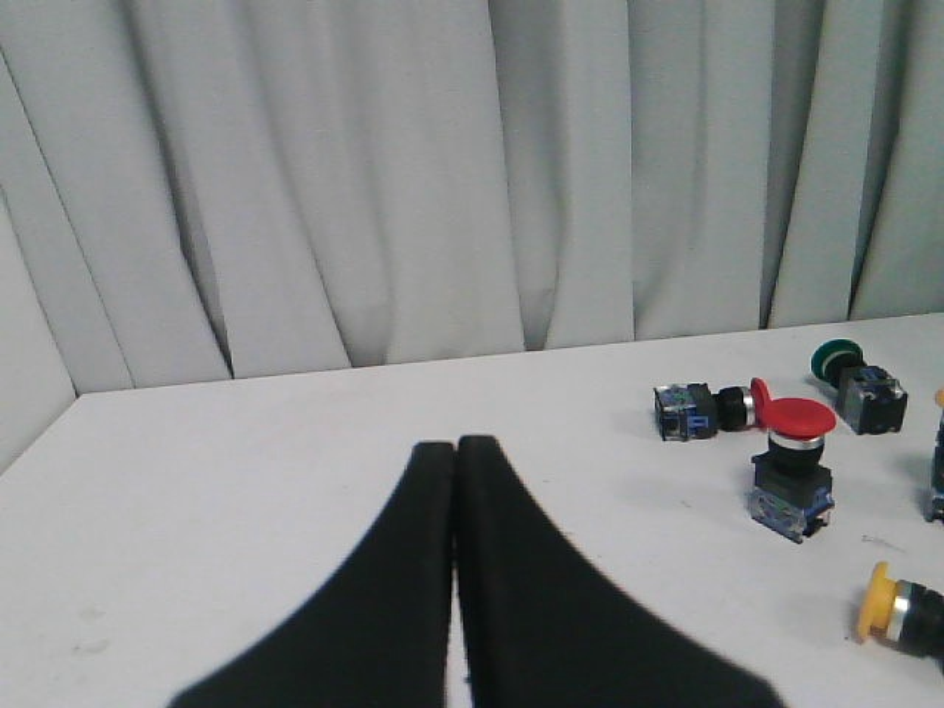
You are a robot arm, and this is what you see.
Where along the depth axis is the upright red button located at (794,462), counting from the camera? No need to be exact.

Close to 0.39 meters.

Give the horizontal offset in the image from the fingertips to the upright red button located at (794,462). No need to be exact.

It comes to 0.18 meters to the right.

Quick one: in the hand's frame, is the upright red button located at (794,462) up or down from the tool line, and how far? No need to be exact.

The gripper should go 0.13 meters down.

